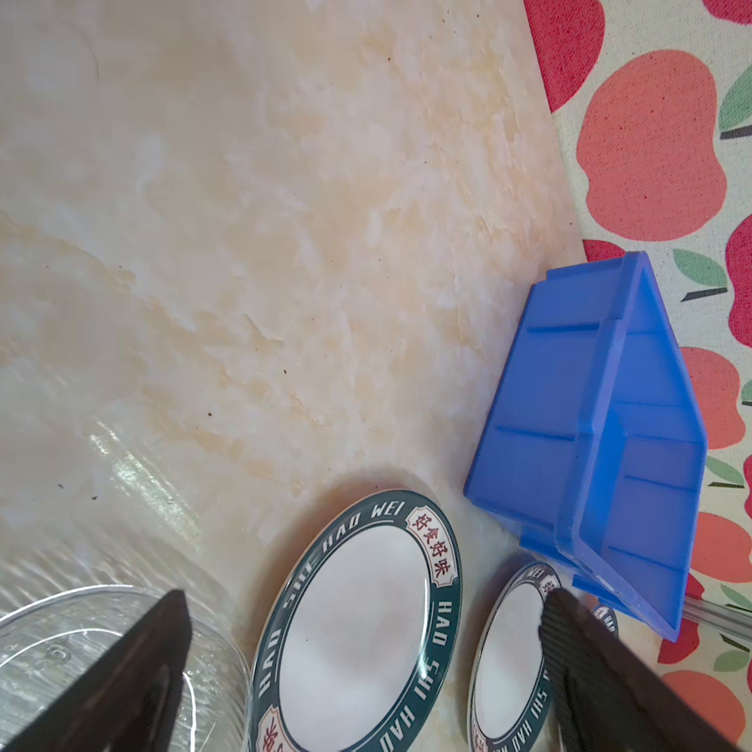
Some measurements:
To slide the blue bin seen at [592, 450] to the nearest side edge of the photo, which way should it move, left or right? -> right
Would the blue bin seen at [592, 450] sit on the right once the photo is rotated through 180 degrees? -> no
